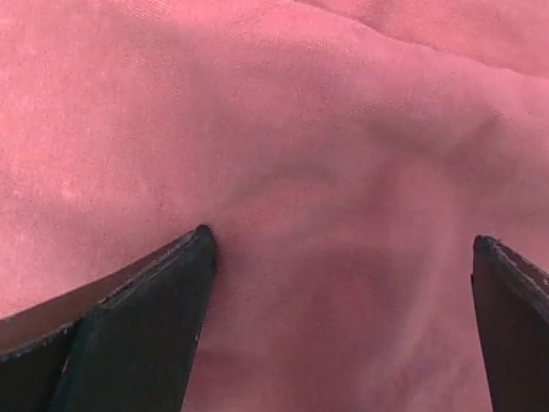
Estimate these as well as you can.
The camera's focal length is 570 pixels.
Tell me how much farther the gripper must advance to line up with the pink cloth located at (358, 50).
Something like 3.3 centimetres.
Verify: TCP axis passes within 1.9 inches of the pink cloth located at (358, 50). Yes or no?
Yes.
